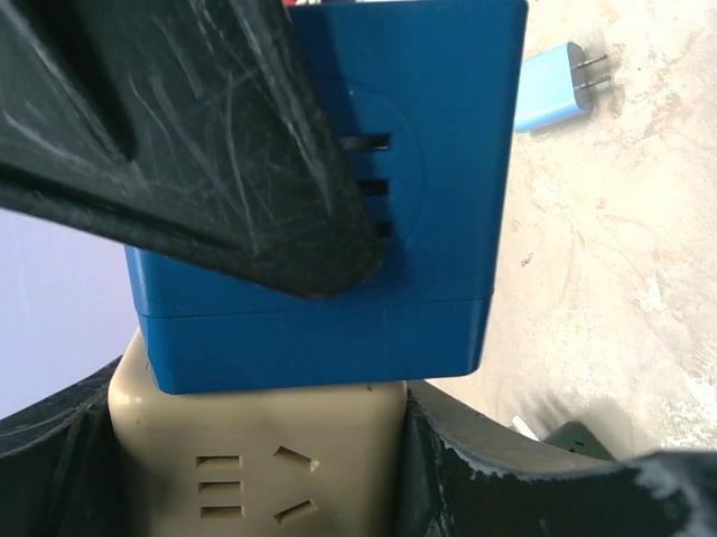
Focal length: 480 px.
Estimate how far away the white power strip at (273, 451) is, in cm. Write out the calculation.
Physical size ≈ 5.4 cm
Opposite edges: (115, 431), (395, 468)
Size in pixels = sqrt((395 - 115)^2 + (468 - 431)^2) = 282 px
Distance from the camera = focal length * physical size / size in pixels = 480 * 5.4 / 282 = 9.2 cm
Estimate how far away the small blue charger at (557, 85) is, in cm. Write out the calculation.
Physical size ≈ 4.3 cm
Opposite edges: (546, 51), (569, 118)
Size in pixels = sqrt((569 - 546)^2 + (118 - 51)^2) = 71 px
Distance from the camera = focal length * physical size / size in pixels = 480 * 4.3 / 71 = 29.1 cm
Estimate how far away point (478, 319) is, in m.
0.081
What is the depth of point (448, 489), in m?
0.074
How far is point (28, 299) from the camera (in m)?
0.644
